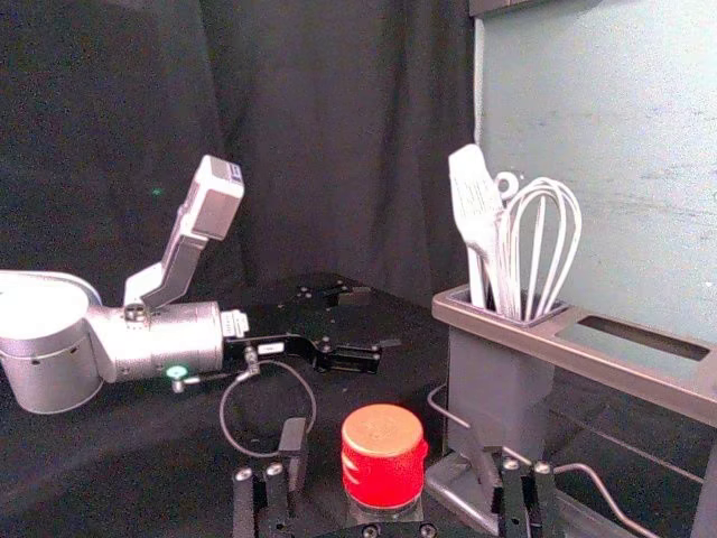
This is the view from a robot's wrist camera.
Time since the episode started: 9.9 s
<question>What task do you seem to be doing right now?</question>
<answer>Reaching for a lidded container</answer>
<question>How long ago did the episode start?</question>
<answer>9.9 s ago</answer>
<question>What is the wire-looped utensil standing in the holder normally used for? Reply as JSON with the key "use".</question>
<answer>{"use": "whisking or beating food ingredients"}</answer>
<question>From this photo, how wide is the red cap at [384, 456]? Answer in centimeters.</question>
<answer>The red cap at [384, 456]: about 3.0 cm.</answer>
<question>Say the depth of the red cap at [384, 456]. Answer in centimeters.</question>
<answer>14.5 cm.</answer>
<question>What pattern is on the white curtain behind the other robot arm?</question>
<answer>The curtain is black, with no clear pattern.</answer>
